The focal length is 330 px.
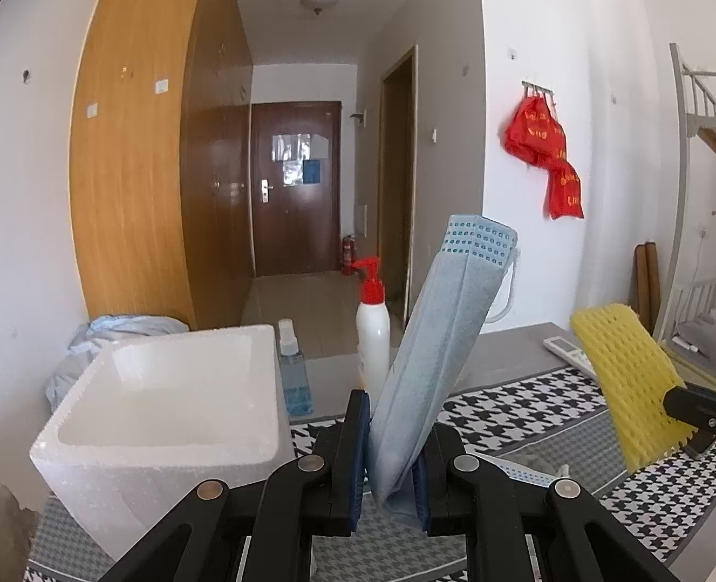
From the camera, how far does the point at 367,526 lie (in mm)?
251

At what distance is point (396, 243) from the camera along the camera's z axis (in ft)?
9.493

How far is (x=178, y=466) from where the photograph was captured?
133 millimetres

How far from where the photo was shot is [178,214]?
46.99 inches

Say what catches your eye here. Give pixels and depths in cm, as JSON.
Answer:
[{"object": "blue face mask", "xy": [441, 337], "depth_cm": 8.1}, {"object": "white foam box", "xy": [169, 424], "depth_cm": 27.6}, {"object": "small blue spray bottle", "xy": [291, 375], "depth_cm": 40.3}]

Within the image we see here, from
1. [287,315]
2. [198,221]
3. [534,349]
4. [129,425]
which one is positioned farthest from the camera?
[287,315]

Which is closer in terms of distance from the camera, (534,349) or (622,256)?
(534,349)

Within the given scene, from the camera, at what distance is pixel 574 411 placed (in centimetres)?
37.7

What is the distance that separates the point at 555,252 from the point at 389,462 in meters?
1.762

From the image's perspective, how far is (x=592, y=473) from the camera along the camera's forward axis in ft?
0.873

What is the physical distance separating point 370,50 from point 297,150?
139.5 cm

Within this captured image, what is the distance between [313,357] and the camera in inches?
80.99

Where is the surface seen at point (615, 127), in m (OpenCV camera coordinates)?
(1.482, -1.014, 1.348)

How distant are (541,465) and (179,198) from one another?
1.406 m

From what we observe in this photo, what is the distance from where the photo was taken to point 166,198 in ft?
3.809

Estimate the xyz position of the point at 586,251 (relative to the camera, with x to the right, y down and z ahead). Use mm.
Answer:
(1282, -244, 1548)

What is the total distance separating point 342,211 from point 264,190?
0.944 meters

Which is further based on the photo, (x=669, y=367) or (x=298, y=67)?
(x=298, y=67)
